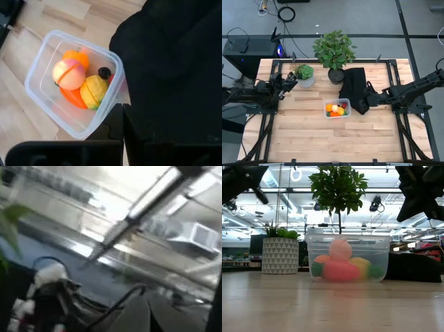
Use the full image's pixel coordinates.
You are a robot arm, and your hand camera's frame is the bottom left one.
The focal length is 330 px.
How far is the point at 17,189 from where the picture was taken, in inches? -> 166.2 inches
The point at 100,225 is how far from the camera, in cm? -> 450.5 centimetres
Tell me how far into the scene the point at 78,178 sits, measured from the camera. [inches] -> 150.2 inches
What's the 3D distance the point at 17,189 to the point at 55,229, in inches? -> 28.5 inches
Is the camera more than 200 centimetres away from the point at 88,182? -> yep
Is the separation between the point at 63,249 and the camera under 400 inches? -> yep
